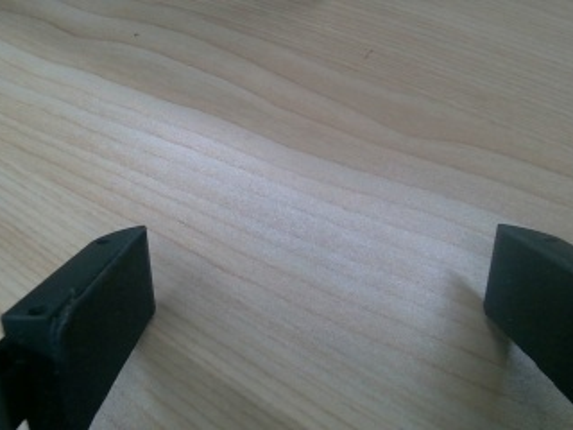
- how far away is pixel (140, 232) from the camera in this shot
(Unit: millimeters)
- 88 millimeters.
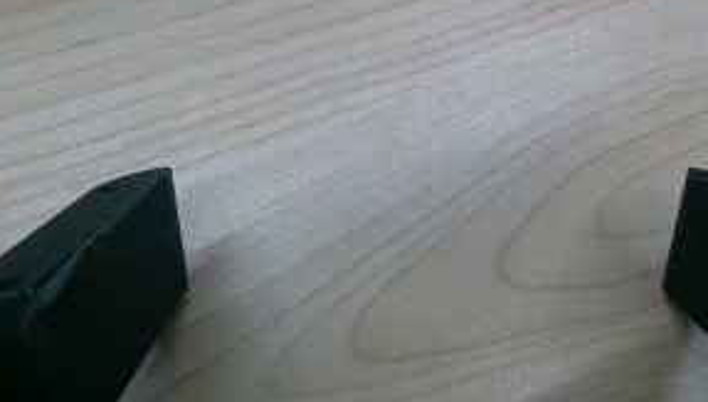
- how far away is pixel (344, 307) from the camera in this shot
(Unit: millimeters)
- 92 millimeters.
